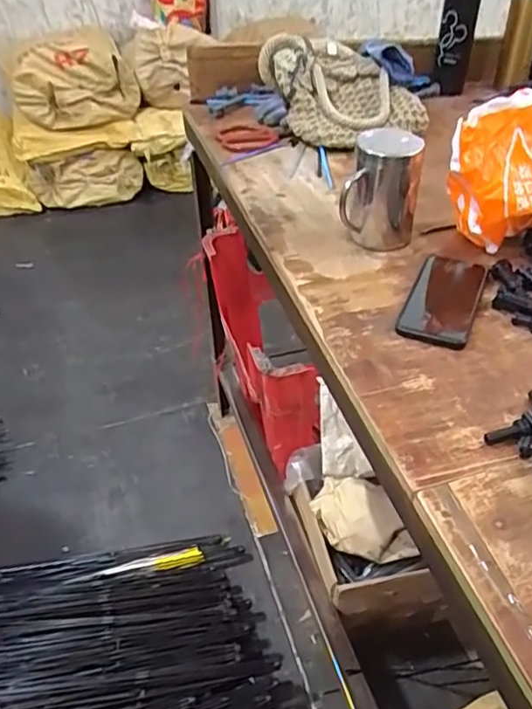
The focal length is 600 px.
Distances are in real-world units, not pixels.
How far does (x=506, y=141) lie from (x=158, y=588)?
0.945m

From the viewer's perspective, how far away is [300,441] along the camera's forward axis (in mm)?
1169

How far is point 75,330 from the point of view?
1763mm

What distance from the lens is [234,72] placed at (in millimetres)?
1075

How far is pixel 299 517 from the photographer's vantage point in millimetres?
1090

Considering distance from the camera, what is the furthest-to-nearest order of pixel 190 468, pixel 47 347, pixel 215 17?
pixel 215 17 > pixel 47 347 > pixel 190 468

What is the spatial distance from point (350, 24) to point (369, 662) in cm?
224.2

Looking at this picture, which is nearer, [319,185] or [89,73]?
[319,185]

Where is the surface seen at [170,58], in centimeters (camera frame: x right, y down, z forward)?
(-29.6, -93.7, 207.4)

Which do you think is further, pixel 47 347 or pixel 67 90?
pixel 67 90

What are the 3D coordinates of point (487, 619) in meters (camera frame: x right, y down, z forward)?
(0.149, 0.178, 0.379)

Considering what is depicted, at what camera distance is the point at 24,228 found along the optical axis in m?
2.174

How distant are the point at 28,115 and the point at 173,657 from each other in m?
1.766

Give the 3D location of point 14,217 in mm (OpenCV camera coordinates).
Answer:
(-861, -462, 2246)

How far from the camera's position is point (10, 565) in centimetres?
122.9

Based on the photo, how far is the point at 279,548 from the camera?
1.218 metres

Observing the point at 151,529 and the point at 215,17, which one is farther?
the point at 215,17

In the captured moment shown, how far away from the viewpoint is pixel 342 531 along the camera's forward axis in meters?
0.987

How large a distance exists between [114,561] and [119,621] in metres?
0.198

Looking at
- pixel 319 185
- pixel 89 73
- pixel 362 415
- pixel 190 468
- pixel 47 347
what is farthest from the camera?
pixel 89 73

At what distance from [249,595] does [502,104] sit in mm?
915

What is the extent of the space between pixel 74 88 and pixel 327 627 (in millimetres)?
1863

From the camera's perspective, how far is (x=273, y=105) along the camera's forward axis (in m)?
1.033
